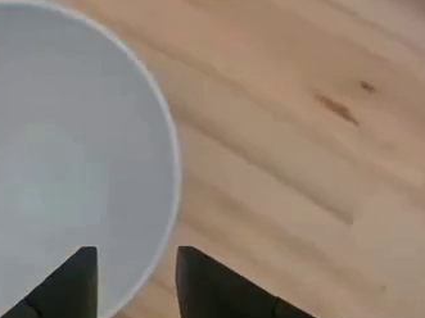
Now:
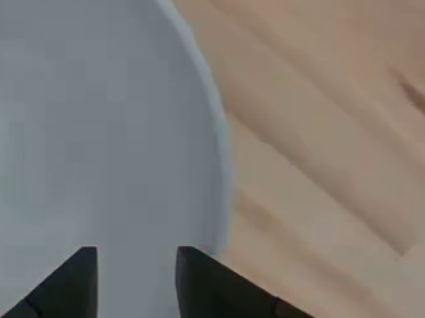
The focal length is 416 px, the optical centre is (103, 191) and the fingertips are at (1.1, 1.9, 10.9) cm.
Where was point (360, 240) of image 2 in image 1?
[312, 214]
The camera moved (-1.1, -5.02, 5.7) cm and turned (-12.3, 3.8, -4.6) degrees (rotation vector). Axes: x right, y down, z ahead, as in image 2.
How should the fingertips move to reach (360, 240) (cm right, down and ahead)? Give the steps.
Match in image 1: (312, 214)
Lens distortion: small
With the camera's turn undone = (312, 214) rotated by (12.3, -3.8, 4.6) degrees = (281, 140)
Shift in y = 140 - 240 = -100 px
Pixels from centre = 140 - 191 = -51 px
Depth = (focal length · move down - pixels from centre · move ahead) / shift = (416 · (-5.02) - (-51) · 5.7) / (-100) = (-2088.32 - (-290.7)) / (-100) = -1797.62 / (-100) = 18.0 cm
Right of the camera = (x - centre x) · depth / focal length = (360 - 103) · 18.0 / 416 = 11.1 cm
Down from the camera = (y - centre y) · depth / focal length = (240 - 191) · 18.0 / 416 = 2.1 cm
From the fingertips = (right, down, depth) - fingertips = (11.1, 2.1, 18.0) - (1.1, 1.9, 10.9) = (10.0, 0.2, 7.1) cm
Between the fingers? no
